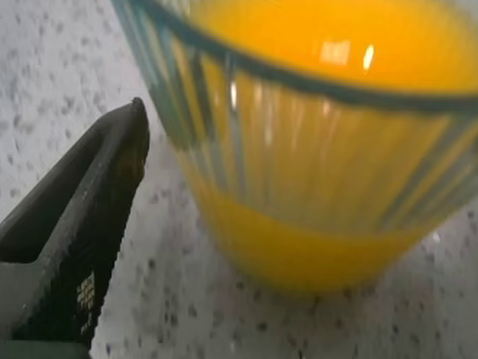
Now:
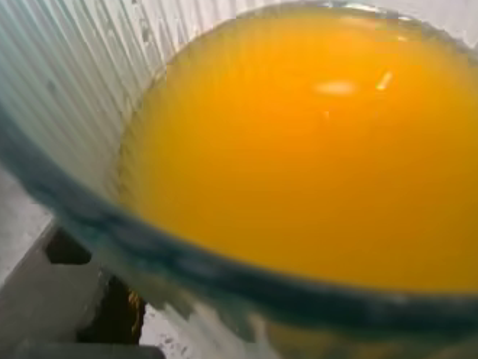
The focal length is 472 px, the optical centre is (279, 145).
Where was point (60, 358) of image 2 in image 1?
on the gripper
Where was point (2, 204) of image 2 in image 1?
out of view
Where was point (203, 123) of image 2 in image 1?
out of view
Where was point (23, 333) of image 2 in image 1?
on the gripper
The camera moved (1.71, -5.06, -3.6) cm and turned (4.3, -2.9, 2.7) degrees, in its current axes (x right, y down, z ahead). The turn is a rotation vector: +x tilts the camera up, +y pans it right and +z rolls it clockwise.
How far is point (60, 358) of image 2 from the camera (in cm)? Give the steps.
Match in image 1: it moves with the camera, so can't triangulate
Depth ≈ 6.2 cm
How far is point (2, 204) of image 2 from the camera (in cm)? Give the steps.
Match in image 1: out of view, so can't triangulate
Depth ≈ 22.9 cm
